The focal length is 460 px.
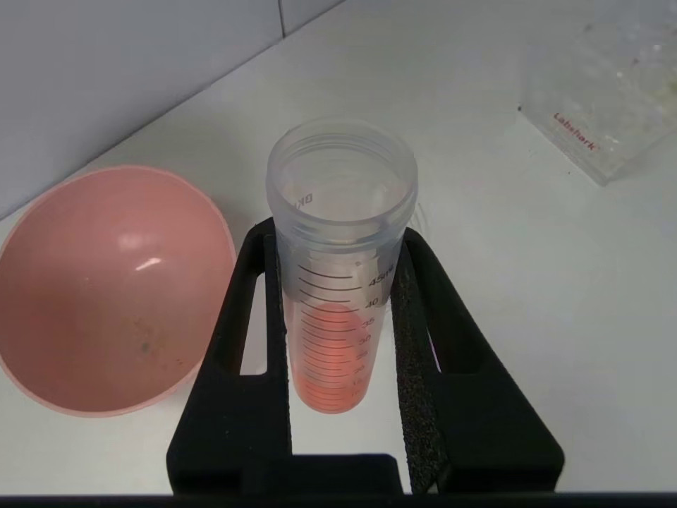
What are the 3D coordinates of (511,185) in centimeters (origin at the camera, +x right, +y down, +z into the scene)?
(13.0, -5.2, 35.8)

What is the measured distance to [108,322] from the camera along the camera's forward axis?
30.9cm

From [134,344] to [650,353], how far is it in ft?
1.148

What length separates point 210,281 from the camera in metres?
0.314

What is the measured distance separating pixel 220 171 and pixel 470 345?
31.0 cm

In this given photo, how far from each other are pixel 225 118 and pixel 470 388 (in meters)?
0.347

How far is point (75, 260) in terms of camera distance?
30.0 centimetres

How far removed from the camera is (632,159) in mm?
363

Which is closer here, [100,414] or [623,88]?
[100,414]

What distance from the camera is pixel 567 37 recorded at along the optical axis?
39.5 cm

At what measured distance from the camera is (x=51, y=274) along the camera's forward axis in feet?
0.937

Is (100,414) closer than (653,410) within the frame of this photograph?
Yes

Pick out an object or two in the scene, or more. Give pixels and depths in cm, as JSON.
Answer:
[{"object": "tube", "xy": [336, 281], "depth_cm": 10.9}]

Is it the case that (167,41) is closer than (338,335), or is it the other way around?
(338,335)

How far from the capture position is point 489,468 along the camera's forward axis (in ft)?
0.215

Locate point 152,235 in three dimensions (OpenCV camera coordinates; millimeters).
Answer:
(-134, -13, 317)

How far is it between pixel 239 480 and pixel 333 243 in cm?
5.2

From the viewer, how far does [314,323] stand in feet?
0.401
